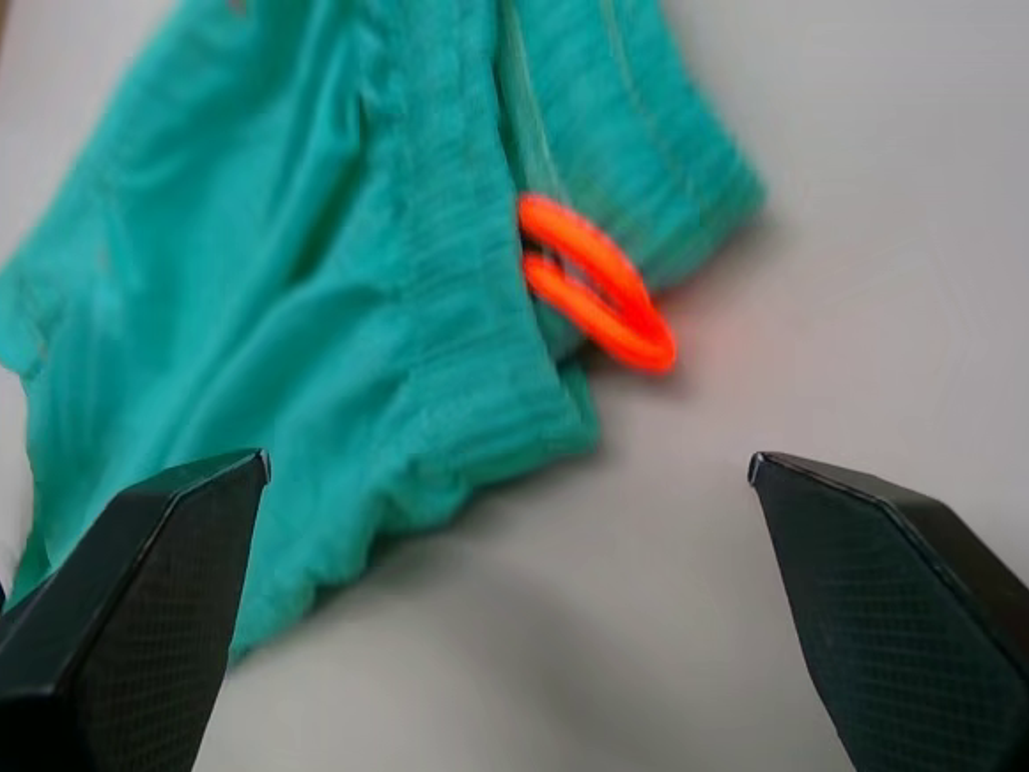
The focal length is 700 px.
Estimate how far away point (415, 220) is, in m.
0.129
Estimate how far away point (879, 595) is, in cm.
7.1
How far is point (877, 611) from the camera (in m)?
0.071
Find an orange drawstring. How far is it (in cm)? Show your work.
Position in the image: (624, 323)
Edge pixels: (519, 222), (676, 350)
Size in pixels = √((676 − 519)² + (350 − 222)²) = 203 px
Actual size ≈ 3.4 cm
Distance from the camera = focal length × actual size / size in pixels = 700 × 3.4 / 203 = 11.7 cm
